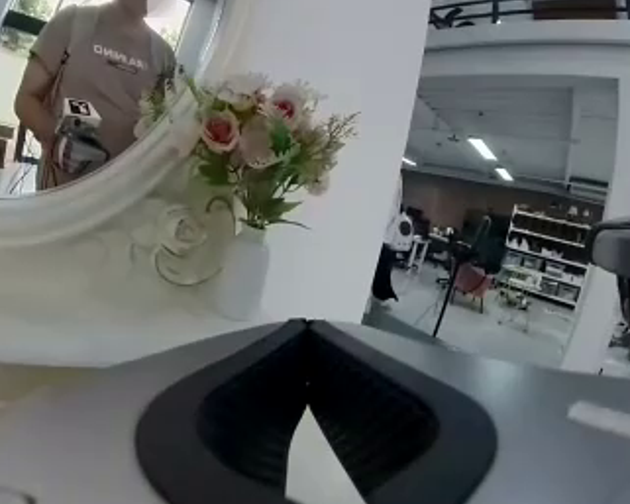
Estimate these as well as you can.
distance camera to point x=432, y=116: 148.5 in
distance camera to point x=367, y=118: 25.2 in
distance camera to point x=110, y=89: 10.3 in
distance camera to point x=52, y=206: 9.8 in
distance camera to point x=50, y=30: 7.7 in
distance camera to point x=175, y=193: 13.6 in
